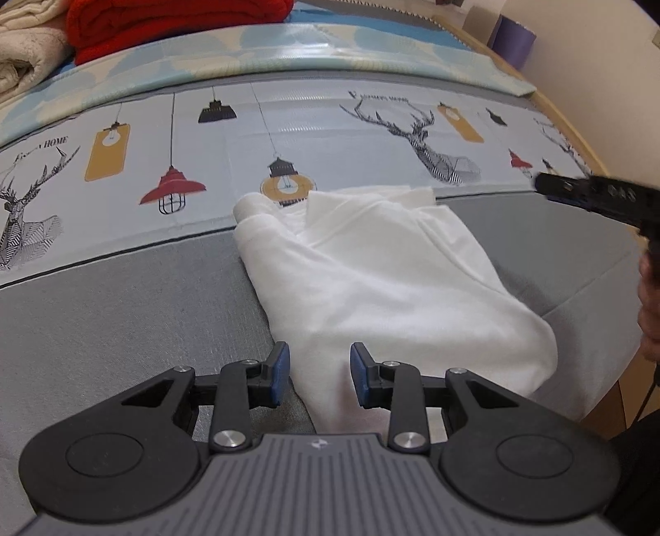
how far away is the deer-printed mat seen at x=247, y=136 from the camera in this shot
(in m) 0.379
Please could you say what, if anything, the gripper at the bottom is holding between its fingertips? It isn't holding anything between its fingertips.
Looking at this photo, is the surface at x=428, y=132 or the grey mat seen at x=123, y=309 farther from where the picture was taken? surface at x=428, y=132
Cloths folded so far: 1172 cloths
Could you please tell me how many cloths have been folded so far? 1172 cloths
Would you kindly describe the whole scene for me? A piece of white fabric lies on a grey surface, in front of a white strip printed with deer and hanging lamps. Red and cream textiles are piled at the back left, and a black gripper reaches in from the bottom. On the right, part of a hand is visible beside another black device.
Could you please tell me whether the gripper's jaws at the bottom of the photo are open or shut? The gripper's jaws are open, with a gap between the two fingertips.
